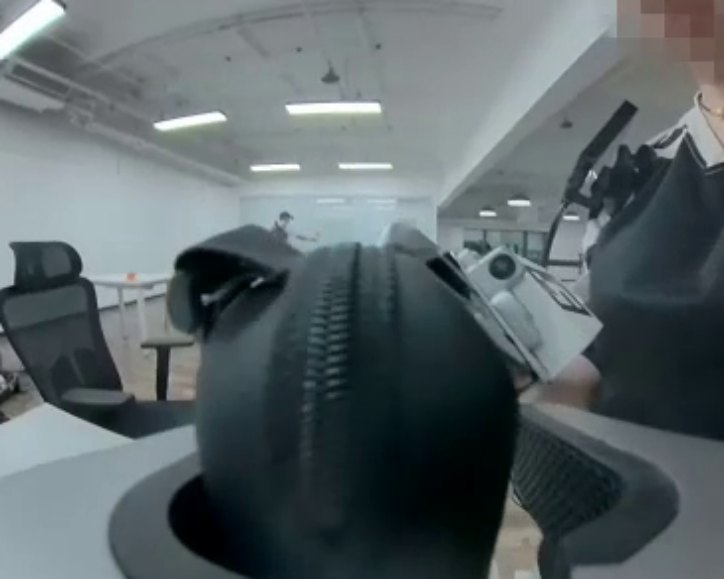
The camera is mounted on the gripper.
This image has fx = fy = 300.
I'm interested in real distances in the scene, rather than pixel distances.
How far from the spot at column 320, row 32 is the spot at column 373, row 181?
about 2.87 meters

Where in the image can you see the zipper? If it isn't there, say "absent".
column 348, row 401

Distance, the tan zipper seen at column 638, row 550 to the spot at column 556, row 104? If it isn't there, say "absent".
absent

